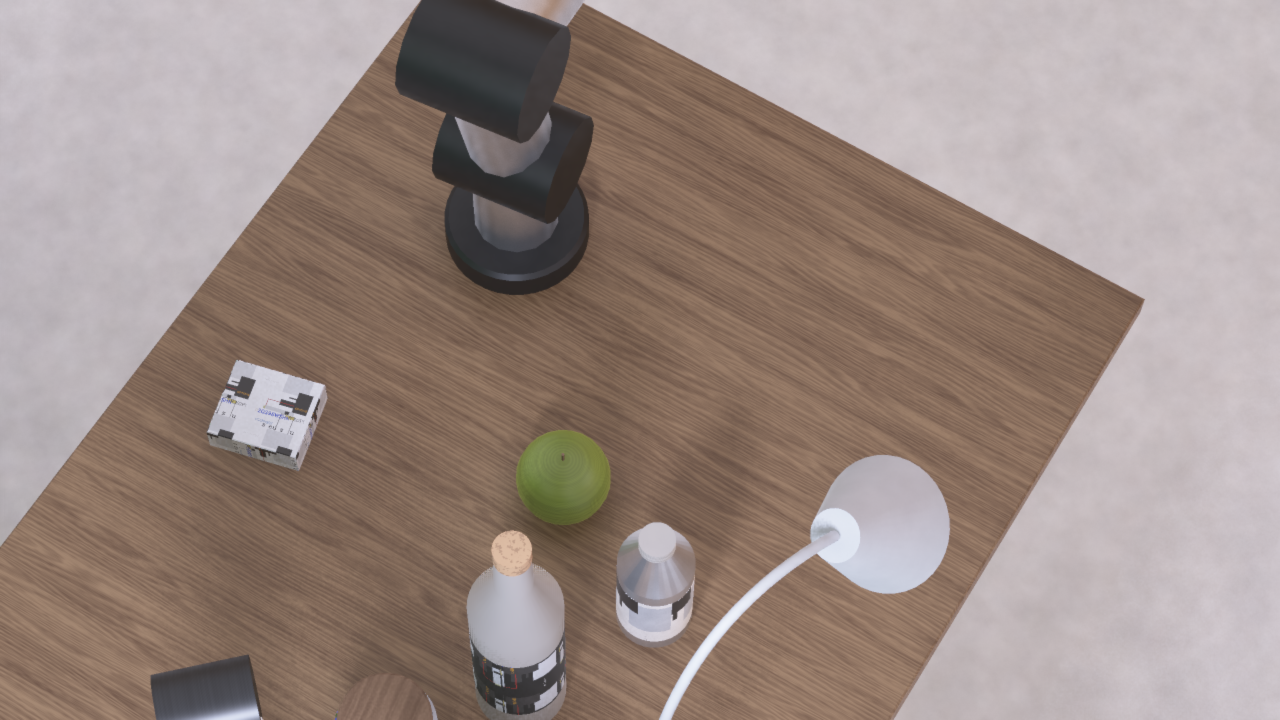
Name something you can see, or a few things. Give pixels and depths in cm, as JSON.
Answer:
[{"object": "bottle", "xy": [517, 635], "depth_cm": 228.0}]

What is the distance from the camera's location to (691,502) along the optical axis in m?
2.552

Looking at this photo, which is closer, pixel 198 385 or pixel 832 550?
pixel 832 550

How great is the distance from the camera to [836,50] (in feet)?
12.272

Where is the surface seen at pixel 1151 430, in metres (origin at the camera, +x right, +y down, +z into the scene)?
(0.606, 0.084, 3.513)

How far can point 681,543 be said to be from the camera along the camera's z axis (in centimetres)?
239.9

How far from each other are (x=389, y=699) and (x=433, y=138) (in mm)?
586

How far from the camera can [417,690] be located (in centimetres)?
236.5

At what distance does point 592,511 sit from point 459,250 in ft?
0.912

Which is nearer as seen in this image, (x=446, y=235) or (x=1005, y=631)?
(x=446, y=235)

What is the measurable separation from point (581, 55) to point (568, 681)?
24.16 inches

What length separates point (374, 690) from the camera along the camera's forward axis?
236.5 cm

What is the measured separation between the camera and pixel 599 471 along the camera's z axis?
2.495 meters

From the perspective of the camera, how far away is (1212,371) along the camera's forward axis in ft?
11.643

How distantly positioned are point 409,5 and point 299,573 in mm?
1395

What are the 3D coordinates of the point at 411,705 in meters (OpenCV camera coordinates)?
(-0.182, 0.275, 2.360)

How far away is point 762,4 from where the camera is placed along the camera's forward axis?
376.9 centimetres

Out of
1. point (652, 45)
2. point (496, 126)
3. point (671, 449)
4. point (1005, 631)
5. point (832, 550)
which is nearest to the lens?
point (832, 550)
